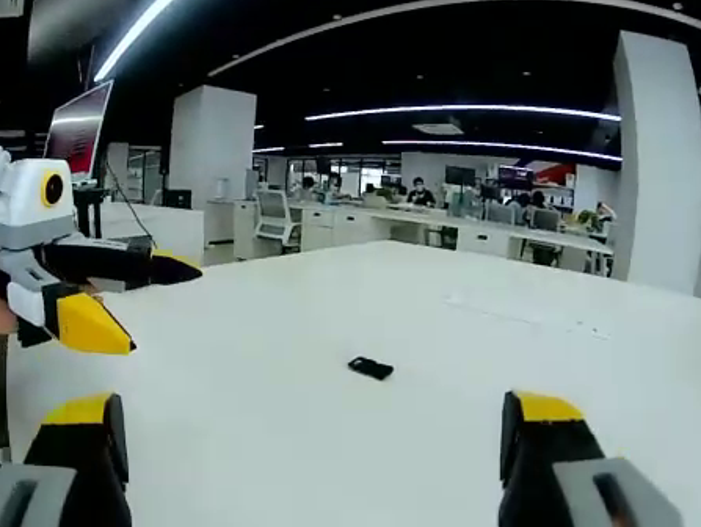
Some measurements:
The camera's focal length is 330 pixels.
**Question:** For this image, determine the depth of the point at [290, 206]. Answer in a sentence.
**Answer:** Looking through the camera, the point at [290, 206] is about 138 inches away.

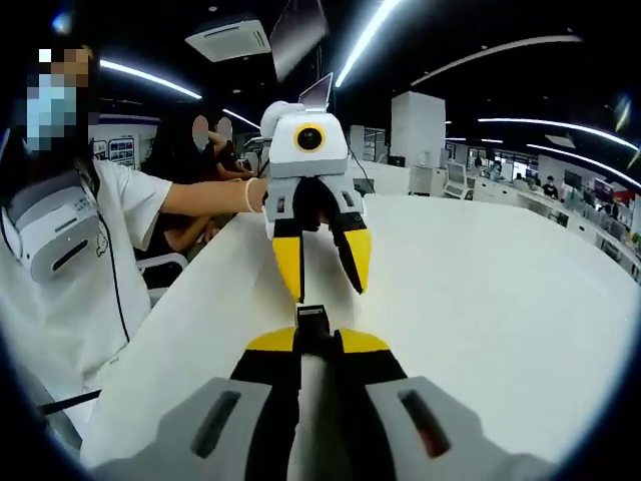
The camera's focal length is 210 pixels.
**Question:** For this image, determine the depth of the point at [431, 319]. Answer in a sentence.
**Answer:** Looking through the camera, the point at [431, 319] is about 5 inches away.

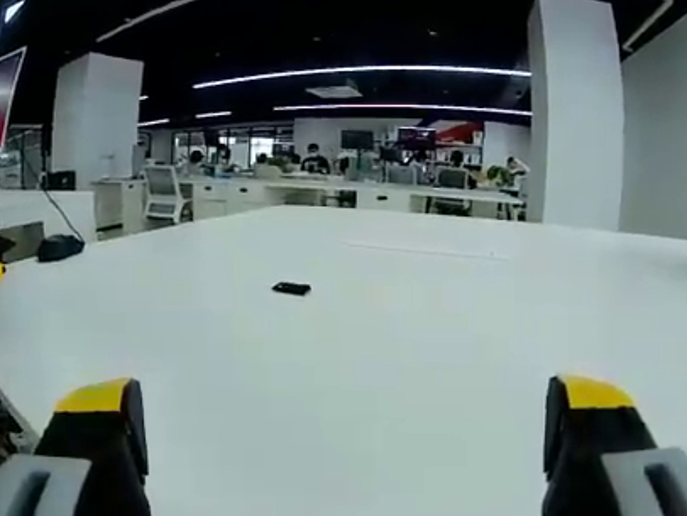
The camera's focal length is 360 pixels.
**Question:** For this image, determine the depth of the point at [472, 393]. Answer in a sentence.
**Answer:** Looking through the camera, the point at [472, 393] is about 9 inches away.

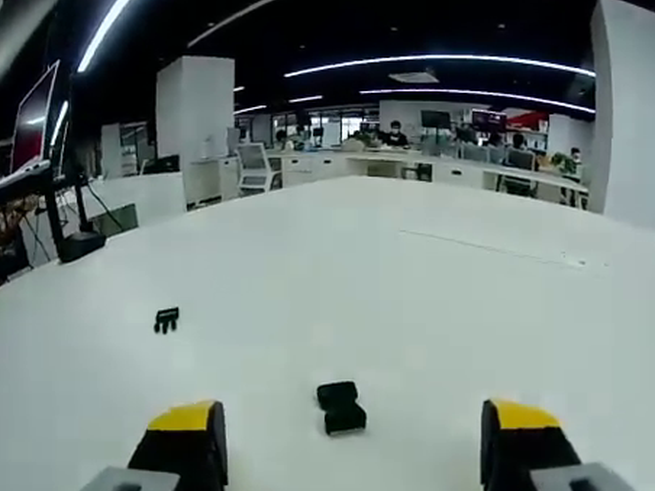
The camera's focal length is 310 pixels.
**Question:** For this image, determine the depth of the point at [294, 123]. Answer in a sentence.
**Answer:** Looking through the camera, the point at [294, 123] is about 217 inches away.

